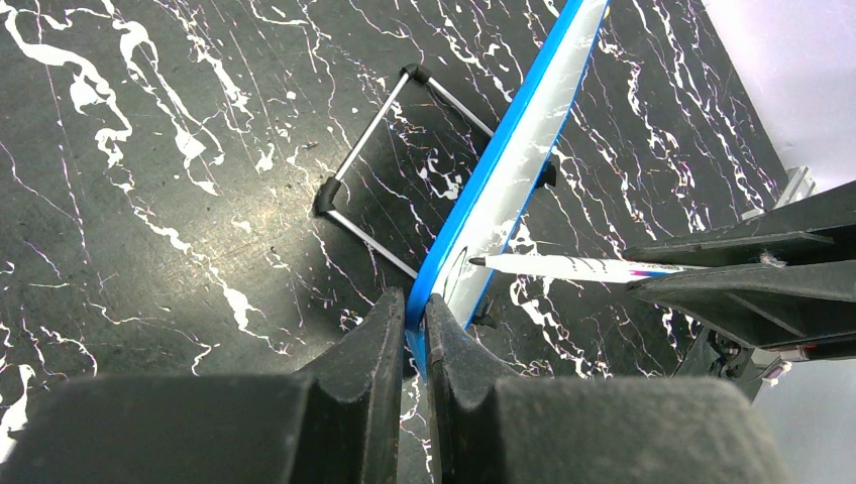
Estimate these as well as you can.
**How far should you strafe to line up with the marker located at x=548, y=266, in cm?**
Roughly 5.7 cm right.

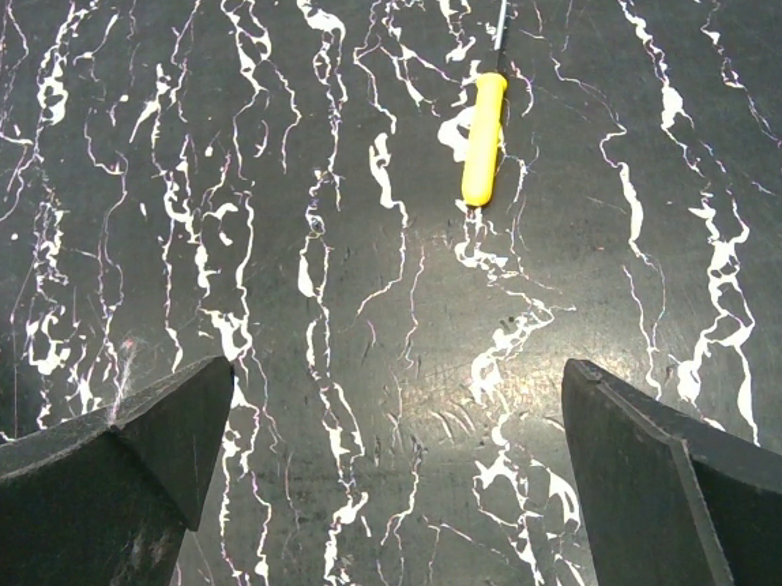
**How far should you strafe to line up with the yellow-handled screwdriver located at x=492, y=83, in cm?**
Roughly 5.3 cm right.

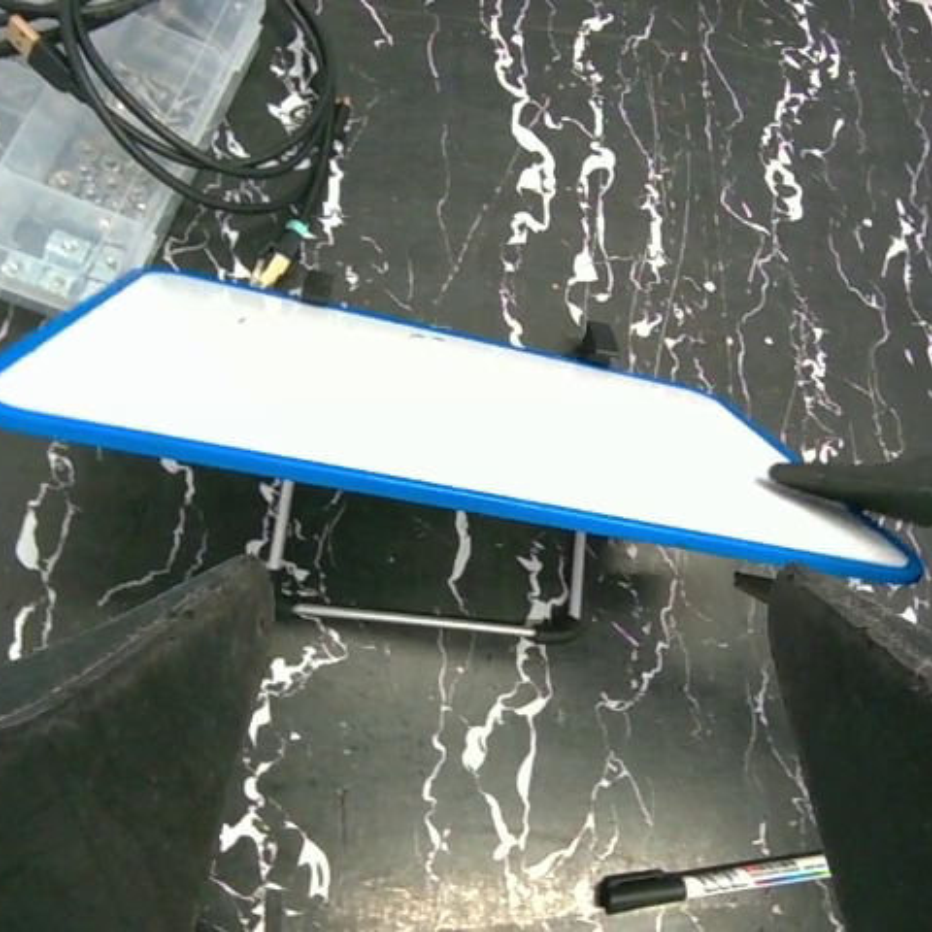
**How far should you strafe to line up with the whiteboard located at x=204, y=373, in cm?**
Roughly 10.3 cm left.

